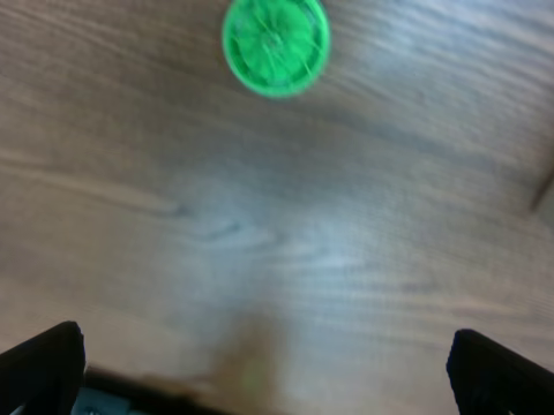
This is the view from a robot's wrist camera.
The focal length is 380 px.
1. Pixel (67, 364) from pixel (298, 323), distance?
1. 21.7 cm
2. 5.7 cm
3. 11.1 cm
1.
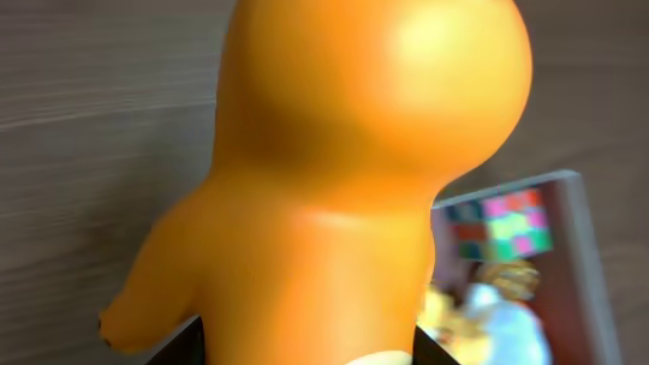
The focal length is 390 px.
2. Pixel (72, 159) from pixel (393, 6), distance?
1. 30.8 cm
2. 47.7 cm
1.
